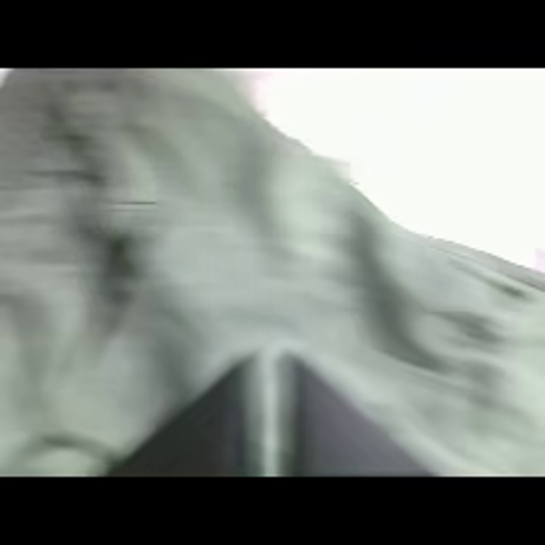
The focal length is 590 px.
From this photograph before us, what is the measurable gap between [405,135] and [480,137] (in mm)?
59

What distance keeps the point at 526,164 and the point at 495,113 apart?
43 millimetres

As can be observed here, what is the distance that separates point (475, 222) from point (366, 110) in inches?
4.20

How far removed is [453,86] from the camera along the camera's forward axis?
40.7 centimetres

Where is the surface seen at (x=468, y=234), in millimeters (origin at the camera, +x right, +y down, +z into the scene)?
(145, -32, 395)

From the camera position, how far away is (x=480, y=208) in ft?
1.314

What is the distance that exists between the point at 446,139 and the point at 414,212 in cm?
5.9

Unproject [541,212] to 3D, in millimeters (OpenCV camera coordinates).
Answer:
(204, -49, 416)

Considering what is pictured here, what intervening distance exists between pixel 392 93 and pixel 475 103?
0.212 feet

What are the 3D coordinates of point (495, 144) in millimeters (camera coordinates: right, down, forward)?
(169, -96, 409)

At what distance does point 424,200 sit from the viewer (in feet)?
1.276

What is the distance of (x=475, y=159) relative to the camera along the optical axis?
0.404 m

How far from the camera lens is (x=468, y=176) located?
1.314 ft

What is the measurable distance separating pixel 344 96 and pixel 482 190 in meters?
0.117

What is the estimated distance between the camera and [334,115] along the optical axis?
37.8 cm

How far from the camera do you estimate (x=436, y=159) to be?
396mm

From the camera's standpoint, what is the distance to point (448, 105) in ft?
1.324

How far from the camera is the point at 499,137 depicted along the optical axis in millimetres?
411
